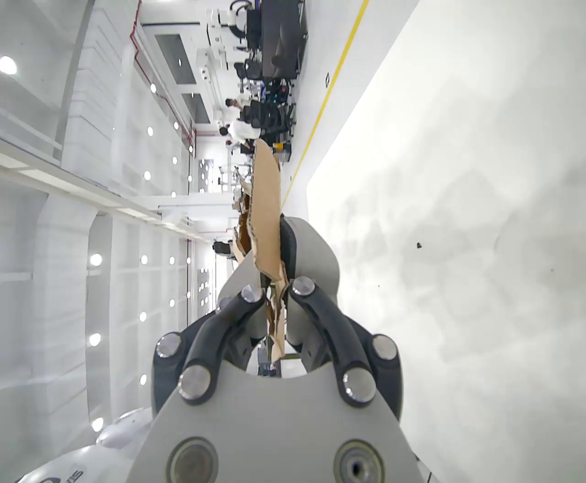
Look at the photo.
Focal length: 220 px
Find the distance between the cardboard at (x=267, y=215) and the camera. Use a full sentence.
The distance from the camera to the cardboard at (x=267, y=215) is 0.11 m.
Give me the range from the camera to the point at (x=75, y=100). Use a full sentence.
The point at (x=75, y=100) appears at a camera distance of 3.52 m.
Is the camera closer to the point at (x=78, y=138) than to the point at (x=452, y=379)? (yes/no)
No.
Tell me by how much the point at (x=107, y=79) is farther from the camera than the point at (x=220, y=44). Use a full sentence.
From the camera, the point at (x=107, y=79) is more distant than the point at (x=220, y=44) by 1.31 m.
